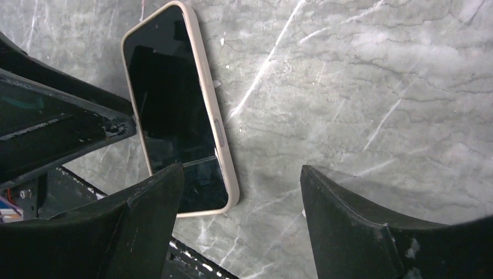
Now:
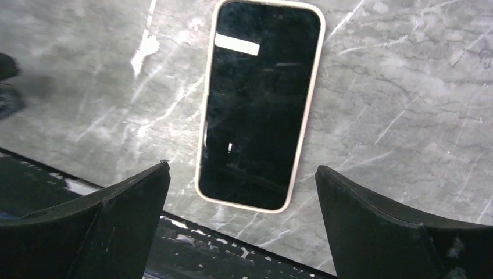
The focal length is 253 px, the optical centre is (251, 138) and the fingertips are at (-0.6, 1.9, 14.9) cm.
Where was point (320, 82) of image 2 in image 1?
[283, 79]
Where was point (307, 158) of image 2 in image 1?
[281, 173]
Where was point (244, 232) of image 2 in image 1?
[227, 260]
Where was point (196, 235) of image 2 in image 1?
[184, 257]
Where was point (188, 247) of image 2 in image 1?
[179, 270]
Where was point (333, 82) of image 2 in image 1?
[299, 77]
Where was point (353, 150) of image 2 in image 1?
[335, 161]
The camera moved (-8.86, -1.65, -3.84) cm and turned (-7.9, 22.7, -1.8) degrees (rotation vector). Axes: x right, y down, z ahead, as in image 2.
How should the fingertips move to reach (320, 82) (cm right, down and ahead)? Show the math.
Match in image 1: (283, 79)
Lens distortion: small
With the camera's turn undone = (283, 79) rotated by (7.9, -22.7, 1.8) degrees = (183, 37)
Disparity in x = 183 - 320 = -137 px
Pixels from centre = 183 - 251 = -68 px
Depth = (focal length * move right - pixels from centre * move ahead) / disparity = (253 * (-8.86) - (-68) * (-3.84)) / (-137) = (-2241.58 - 261.12) / (-137) = -2502.7 / (-137) = 18.3 cm
Right of the camera = (x - centre x) * depth / focal length = (320 - 251) * 18.3 / 253 = 5.0 cm
Down from the camera = (y - centre y) * depth / focal length = (82 - 138) * 18.3 / 253 = -4.1 cm
From the fingertips = (right, down, depth) - fingertips = (5.0, -4.1, 18.3) - (-0.6, 1.9, 14.9) = (5.6, -6.0, 3.4) cm
Would closing now pinch that exact spot? no
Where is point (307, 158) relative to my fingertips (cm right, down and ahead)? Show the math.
Match in image 1: (281, 173)
Lens distortion: small
With the camera's turn undone = (281, 173) rotated by (7.9, -22.7, 1.8) degrees = (178, 137)
Disparity in x = 178 - 307 = -129 px
Pixels from centre = 178 - 251 = -73 px
Depth = (focal length * move right - pixels from centre * move ahead) / disparity = (253 * (-8.86) - (-73) * (-3.84)) / (-129) = (-2241.58 - 280.32) / (-129) = -2521.9 / (-129) = 19.5 cm
Right of the camera = (x - centre x) * depth / focal length = (307 - 251) * 19.5 / 253 = 4.3 cm
Down from the camera = (y - centre y) * depth / focal length = (158 - 138) * 19.5 / 253 = 1.5 cm
From the fingertips = (right, down, depth) - fingertips = (4.3, 1.5, 19.5) - (-0.6, 1.9, 14.9) = (4.9, -0.4, 4.6) cm
Would closing now pinch that exact spot? no
